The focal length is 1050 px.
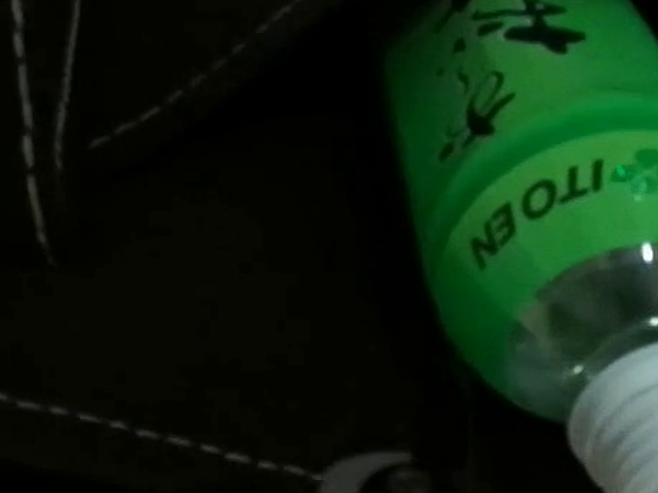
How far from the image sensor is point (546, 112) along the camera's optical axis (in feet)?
0.63

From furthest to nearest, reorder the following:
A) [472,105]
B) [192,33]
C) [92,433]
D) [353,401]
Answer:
[192,33]
[472,105]
[353,401]
[92,433]

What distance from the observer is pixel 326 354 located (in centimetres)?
18.4

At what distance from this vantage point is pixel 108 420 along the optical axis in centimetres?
15.9

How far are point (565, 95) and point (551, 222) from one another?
28 mm

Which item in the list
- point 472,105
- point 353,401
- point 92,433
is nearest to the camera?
point 92,433

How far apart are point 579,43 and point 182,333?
0.10 meters

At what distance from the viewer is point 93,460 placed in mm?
158

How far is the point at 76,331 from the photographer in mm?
170

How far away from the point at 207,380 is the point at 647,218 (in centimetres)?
7.8

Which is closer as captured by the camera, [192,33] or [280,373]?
[280,373]

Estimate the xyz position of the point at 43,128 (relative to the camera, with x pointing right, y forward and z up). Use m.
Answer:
(-0.045, 0.175, 0.018)

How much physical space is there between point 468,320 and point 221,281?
44 mm

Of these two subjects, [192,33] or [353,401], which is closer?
[353,401]

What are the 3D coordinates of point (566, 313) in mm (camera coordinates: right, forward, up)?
(41, 176, -11)

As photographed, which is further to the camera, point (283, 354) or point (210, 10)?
point (210, 10)

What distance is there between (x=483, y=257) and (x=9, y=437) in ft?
0.27

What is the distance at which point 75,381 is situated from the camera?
0.16 m

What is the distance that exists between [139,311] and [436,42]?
90 millimetres

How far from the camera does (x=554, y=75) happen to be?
199mm

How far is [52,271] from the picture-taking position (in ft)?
0.59

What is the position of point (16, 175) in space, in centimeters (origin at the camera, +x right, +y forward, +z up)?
(-4.9, 17.4, 1.1)

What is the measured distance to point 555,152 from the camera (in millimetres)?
185
